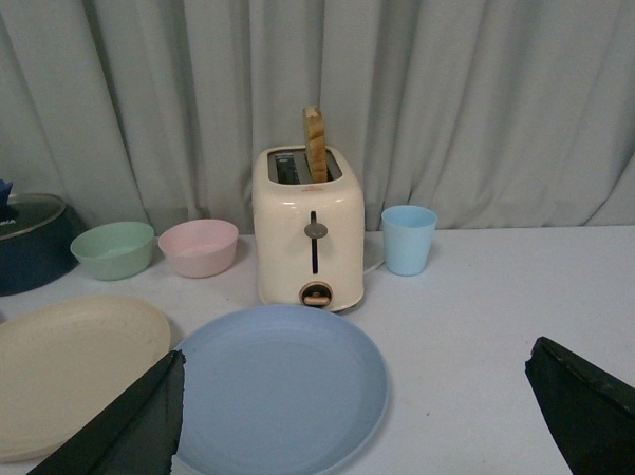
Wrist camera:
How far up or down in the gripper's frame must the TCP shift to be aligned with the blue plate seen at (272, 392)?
It's 25.9 centimeters down in the gripper's frame.
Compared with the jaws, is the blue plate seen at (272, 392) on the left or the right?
Hmm, left.
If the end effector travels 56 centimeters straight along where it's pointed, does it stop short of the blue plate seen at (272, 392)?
Nope.
